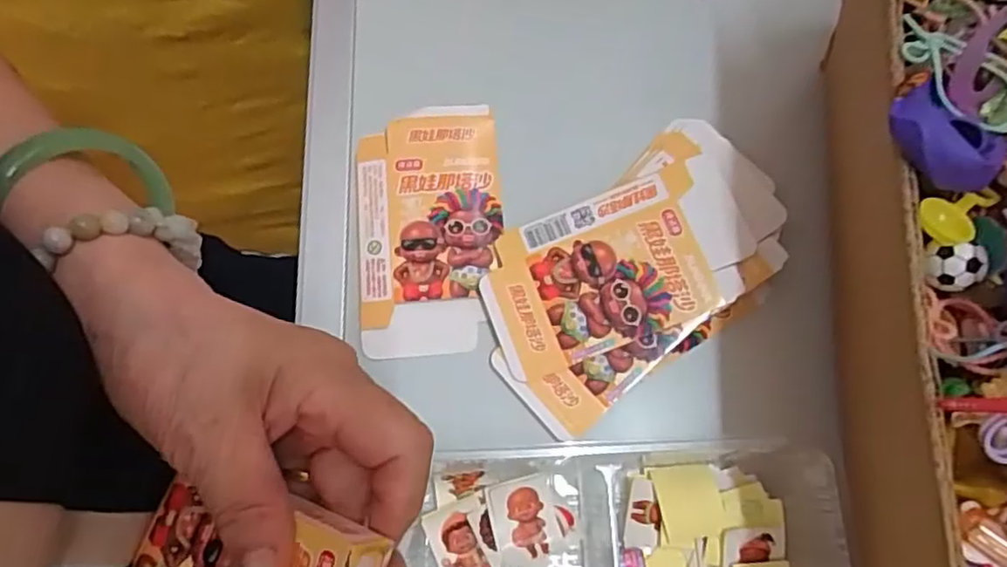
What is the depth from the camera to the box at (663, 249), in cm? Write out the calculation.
Opposite edges: (493, 327), (747, 225)
True span across the view ~ 15.1 cm
Apparent span = sqrt((747 - 493)**2 + (327 - 225)**2) = 274 px
Focal length ~ 660 px
Distance from the camera = focal length * true span / apparent span = 660 * 15.1 / 274 = 36.4 cm
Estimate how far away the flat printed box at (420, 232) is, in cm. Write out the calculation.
Opposite edges: (430, 106), (436, 354)
True span across the view ~ 14.3 cm
Apparent span = sqrt((436 - 430)**2 + (354 - 106)**2) = 248 px
Distance from the camera = focal length * true span / apparent span = 660 * 14.3 / 248 = 38.1 cm
